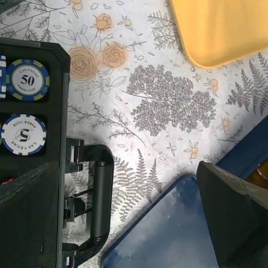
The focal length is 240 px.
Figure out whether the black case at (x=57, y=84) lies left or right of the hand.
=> With the gripper as reference, the black case at (x=57, y=84) sits to the left.
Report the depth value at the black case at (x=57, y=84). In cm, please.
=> From where the picture was taken, the black case at (x=57, y=84) is about 23.1 cm away.
